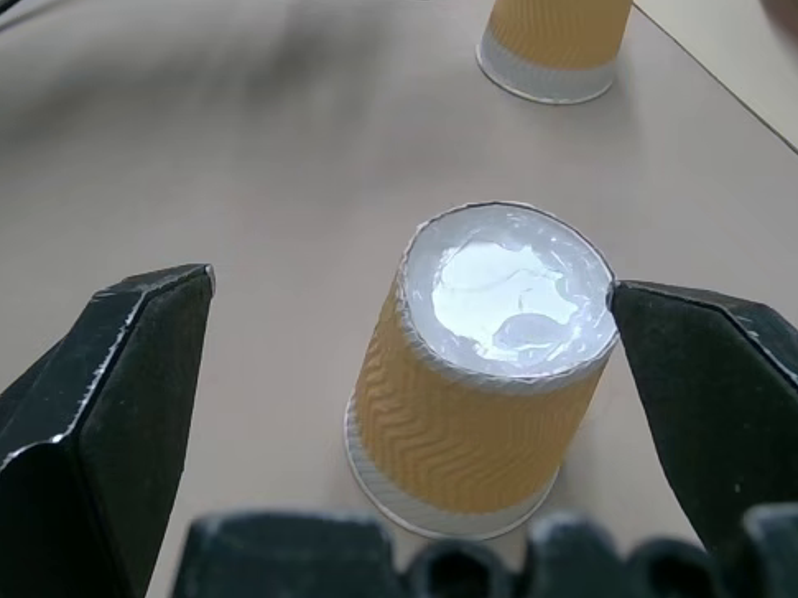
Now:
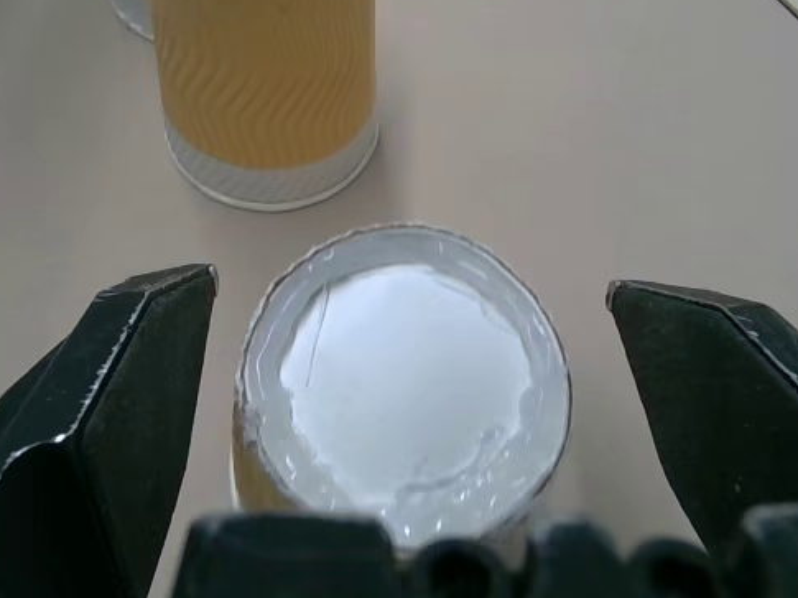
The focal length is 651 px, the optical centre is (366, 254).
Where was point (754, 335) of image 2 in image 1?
on the gripper
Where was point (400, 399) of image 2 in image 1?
out of view
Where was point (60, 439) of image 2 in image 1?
on the gripper
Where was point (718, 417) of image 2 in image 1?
on the gripper
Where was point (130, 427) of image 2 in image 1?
on the gripper
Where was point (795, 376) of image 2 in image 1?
on the gripper
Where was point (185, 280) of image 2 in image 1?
on the gripper
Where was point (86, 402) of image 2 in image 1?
on the gripper
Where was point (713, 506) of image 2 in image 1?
on the gripper
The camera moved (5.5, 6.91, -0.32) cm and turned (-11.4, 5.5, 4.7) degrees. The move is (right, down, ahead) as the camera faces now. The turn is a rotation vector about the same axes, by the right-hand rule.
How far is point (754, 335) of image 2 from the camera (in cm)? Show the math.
Same point in image 1: it moves with the camera, so can't triangulate
Estimated depth ≈ 7.1 cm
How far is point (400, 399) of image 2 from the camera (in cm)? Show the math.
Same point in image 1: out of view, so can't triangulate
Estimated depth ≈ 10.0 cm
